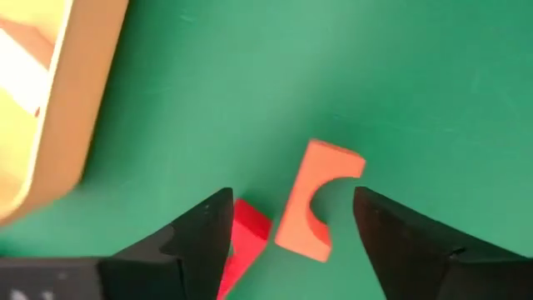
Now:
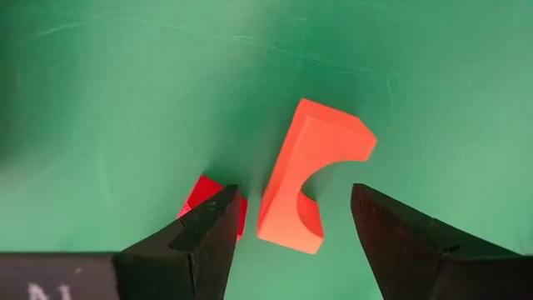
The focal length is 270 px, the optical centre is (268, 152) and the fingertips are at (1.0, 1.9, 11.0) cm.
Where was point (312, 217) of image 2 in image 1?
[320, 228]
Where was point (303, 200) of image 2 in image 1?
[312, 214]
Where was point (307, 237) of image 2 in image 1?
[316, 245]
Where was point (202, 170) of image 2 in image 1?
[239, 194]
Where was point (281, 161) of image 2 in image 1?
[295, 184]
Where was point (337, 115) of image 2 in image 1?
[338, 147]
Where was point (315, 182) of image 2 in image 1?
[325, 206]
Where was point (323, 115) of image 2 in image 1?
[325, 145]
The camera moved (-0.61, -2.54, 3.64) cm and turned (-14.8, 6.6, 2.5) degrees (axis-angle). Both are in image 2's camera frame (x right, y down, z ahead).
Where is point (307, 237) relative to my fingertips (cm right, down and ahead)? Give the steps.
In image 1: (316, 245)
Lens distortion: small
Corrected for the turn = (316, 245) rotated by (14.8, -6.6, -2.5) degrees = (285, 170)
Disparity in y = 170 - 237 = -67 px
Pixels from centre = 170 - 152 = 18 px
Depth = (focal length * move down - pixels from centre * move ahead) / disparity = (270 * (-2.54) - 18 * 3.64) / (-67) = (-685.8 - 65.52) / (-67) = -751.32 / (-67) = 11.2 cm
Right of the camera = (x - centre x) * depth / focal length = (307 - 268) * 11.2 / 270 = 1.6 cm
Down from the camera = (y - centre y) * depth / focal length = (237 - 152) * 11.2 / 270 = 3.5 cm
Offset = (right, down, depth) - fingertips = (1.6, 3.5, 11.2) - (1.0, 1.9, 11.0) = (0.6, 1.6, 0.2) cm
Between the fingers? maybe
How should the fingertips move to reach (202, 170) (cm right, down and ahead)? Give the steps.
In image 1: (239, 194)
Lens distortion: small
Corrected for the turn = (239, 194) rotated by (14.8, -6.6, -2.5) degrees = (208, 126)
Disparity in y = 126 - 170 = -44 px
Pixels from centre = 126 - 152 = -26 px
Depth = (focal length * move down - pixels from centre * move ahead) / disparity = (270 * (-2.54) - (-26) * 3.64) / (-44) = (-685.8 - (-94.64)) / (-44) = -591.16 / (-44) = 13.4 cm
Right of the camera = (x - centre x) * depth / focal length = (202 - 268) * 13.4 / 270 = -3.3 cm
Down from the camera = (y - centre y) * depth / focal length = (170 - 152) * 13.4 / 270 = 0.9 cm
Offset = (right, down, depth) - fingertips = (-3.3, 0.9, 13.4) - (1.0, 1.9, 11.0) = (-4.3, -1.0, 2.4) cm
Between the fingers? no
